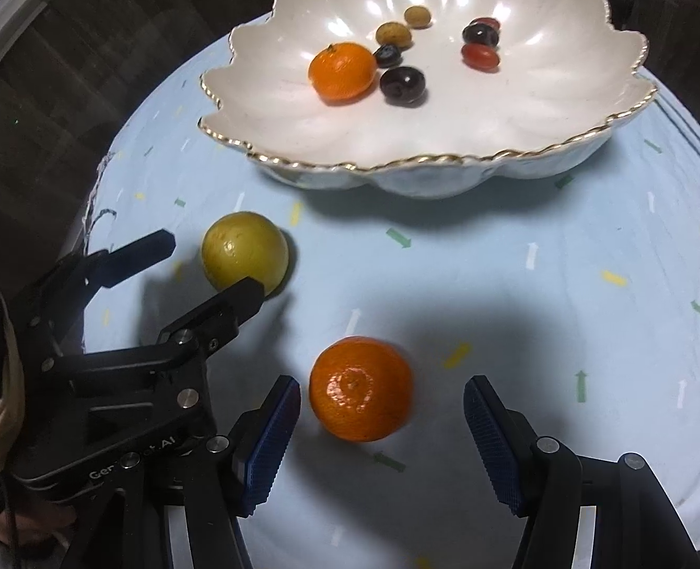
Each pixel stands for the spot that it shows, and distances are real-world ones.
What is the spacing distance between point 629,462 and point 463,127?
0.186 m

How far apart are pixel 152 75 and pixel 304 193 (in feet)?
1.592

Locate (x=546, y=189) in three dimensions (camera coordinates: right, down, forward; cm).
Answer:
(10.8, -5.4, 15.0)

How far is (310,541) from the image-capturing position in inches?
5.16

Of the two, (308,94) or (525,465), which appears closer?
(525,465)

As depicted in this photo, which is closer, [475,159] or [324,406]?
[475,159]

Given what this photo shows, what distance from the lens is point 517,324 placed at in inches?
5.37

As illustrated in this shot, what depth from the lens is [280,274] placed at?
6.62 inches

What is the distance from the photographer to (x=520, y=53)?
174 mm

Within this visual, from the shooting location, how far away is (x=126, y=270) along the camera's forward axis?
0.513ft

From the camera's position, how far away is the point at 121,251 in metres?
0.151

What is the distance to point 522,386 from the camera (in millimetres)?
127

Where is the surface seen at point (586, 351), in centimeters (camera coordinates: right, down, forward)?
(11.2, 3.2, 12.1)

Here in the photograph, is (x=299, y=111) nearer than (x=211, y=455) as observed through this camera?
No

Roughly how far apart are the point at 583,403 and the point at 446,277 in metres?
0.094

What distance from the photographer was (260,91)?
0.655 ft

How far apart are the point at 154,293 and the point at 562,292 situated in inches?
10.31

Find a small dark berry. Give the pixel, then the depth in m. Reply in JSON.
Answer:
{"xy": [388, 56], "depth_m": 0.194}
